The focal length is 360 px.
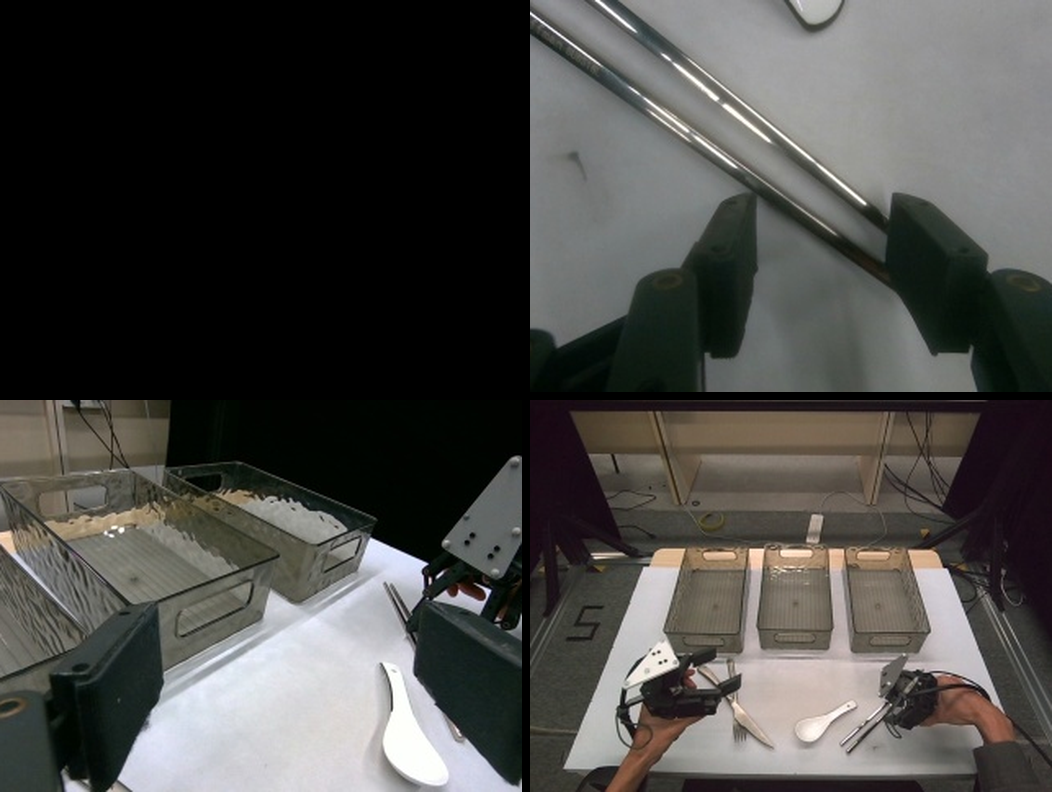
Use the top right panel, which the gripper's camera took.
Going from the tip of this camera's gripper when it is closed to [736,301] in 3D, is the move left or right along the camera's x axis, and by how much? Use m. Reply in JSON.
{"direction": "left", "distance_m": 0.019}

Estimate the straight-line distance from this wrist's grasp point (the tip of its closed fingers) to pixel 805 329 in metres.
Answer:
0.036

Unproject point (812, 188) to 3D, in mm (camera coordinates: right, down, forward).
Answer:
(7, -2, 111)

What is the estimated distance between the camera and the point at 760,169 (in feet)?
0.362

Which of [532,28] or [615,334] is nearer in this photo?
[615,334]

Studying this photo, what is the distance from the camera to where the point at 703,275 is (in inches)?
2.67

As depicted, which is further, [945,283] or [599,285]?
[599,285]

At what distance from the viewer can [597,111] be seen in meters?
0.106

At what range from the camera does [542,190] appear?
0.106 m

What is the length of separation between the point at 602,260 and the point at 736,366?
0.053 metres

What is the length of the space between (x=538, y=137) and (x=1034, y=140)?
15.6 cm

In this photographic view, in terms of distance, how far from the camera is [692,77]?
108 millimetres

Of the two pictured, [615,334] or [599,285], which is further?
[599,285]

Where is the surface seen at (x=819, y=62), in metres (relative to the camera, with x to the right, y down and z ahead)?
(0.009, -0.041, 0.110)

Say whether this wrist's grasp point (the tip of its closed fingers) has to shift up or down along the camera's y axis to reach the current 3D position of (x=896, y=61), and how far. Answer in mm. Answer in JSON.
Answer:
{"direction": "up", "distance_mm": 49}

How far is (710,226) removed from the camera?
7.9 centimetres

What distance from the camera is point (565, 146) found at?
106 millimetres

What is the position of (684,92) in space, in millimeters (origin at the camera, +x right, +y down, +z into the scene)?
(-33, -32, 108)

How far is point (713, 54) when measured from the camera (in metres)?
0.108

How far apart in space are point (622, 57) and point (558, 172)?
0.040 m

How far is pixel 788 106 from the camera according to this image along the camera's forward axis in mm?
110

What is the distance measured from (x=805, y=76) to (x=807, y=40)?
1.1cm

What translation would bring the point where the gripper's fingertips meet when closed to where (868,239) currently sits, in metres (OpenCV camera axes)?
(0.016, 0.007, 0.001)

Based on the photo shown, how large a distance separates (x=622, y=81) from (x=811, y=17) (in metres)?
0.061

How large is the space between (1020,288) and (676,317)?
0.059 meters
